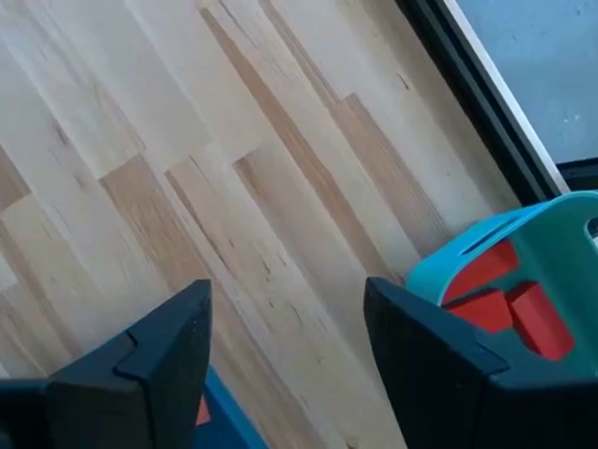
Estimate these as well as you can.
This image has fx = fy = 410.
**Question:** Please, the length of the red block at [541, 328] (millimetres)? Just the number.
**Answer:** 67

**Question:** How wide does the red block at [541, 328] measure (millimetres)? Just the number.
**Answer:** 35

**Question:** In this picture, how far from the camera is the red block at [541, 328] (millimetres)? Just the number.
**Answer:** 319

